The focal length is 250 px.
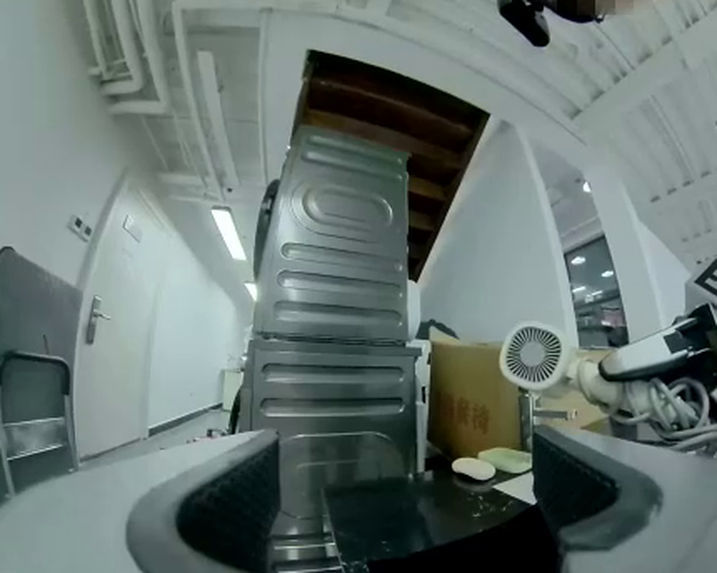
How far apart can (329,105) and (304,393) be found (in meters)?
1.759

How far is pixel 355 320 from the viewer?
0.763 metres

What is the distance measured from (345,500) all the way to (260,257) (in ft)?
2.292

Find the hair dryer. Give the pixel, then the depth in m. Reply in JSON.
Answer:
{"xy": [536, 357], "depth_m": 0.202}

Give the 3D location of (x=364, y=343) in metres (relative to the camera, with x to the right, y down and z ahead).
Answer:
(0.015, 0.174, 0.751)

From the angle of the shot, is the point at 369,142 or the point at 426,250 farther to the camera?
the point at 426,250

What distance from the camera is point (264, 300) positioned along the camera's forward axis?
0.718m

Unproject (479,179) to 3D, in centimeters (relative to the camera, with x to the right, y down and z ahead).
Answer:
(93.7, -89.2, 180.4)

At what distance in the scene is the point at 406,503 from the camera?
307 mm

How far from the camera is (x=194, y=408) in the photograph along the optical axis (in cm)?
310.9

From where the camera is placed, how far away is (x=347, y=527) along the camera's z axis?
0.252 meters

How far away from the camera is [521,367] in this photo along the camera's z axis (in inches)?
8.33

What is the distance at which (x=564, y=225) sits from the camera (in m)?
3.102

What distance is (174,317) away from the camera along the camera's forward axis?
272.6 centimetres

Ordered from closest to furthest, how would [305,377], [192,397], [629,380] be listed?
[629,380] → [305,377] → [192,397]

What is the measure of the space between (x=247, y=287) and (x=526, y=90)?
442.5cm

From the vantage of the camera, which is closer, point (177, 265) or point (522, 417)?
point (522, 417)

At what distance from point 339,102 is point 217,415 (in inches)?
166.58
